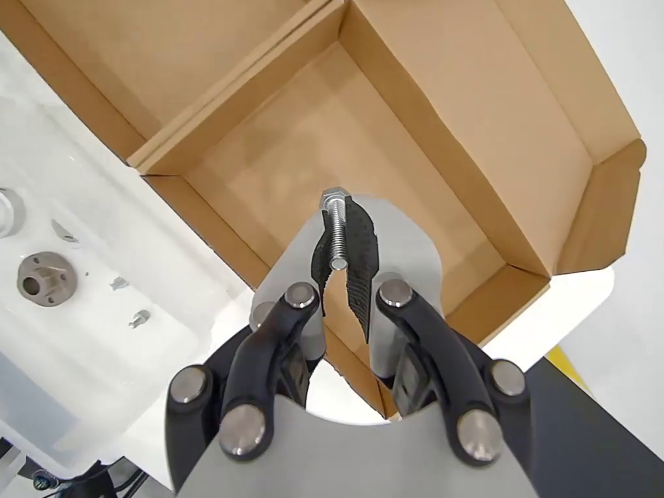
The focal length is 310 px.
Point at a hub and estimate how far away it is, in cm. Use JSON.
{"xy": [44, 276], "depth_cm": 28.6}
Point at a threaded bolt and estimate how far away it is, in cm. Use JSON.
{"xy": [334, 227], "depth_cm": 12.8}
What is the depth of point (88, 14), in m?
0.270
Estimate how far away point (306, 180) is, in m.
0.320
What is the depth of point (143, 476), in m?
0.956
